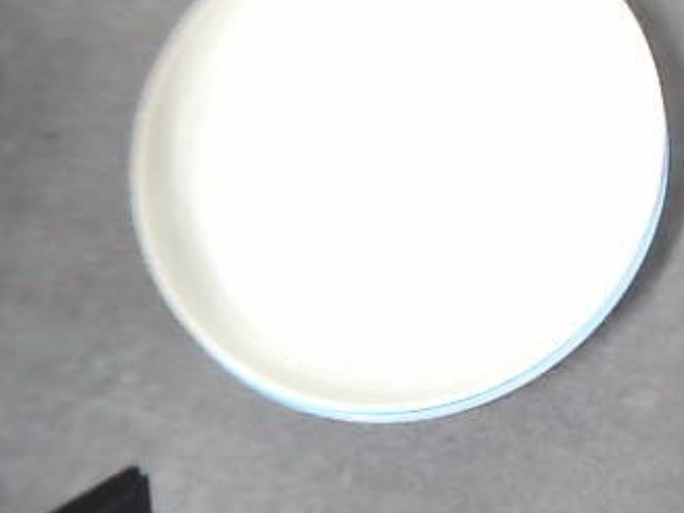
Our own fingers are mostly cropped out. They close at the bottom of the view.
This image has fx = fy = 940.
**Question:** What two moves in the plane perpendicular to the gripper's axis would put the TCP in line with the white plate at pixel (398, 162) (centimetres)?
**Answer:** The in-plane displacement from the gripper axis to the white plate at pixel (398, 162) amounts to 1.5 centimetres left and 2.6 centimetres down.

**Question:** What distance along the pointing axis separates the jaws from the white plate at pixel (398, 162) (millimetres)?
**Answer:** 270 millimetres more.

